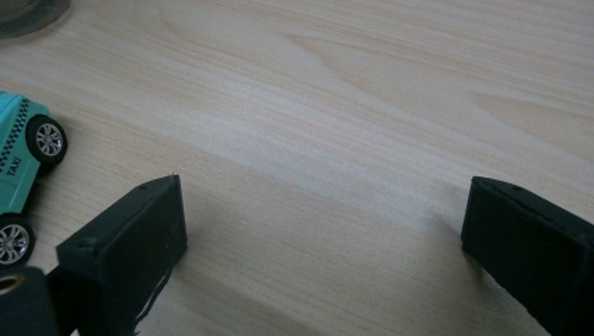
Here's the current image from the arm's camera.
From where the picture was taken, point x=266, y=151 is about 4.5 inches away.
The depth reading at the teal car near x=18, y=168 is 3.8 inches.
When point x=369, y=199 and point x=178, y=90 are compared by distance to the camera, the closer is point x=369, y=199.
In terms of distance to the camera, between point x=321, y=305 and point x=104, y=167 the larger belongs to point x=104, y=167.
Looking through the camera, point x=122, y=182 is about 4.3 inches away.
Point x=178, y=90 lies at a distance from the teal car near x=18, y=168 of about 2.4 inches.
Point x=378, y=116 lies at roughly 4.8 inches from the camera.
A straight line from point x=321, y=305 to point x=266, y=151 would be 2.2 inches long.
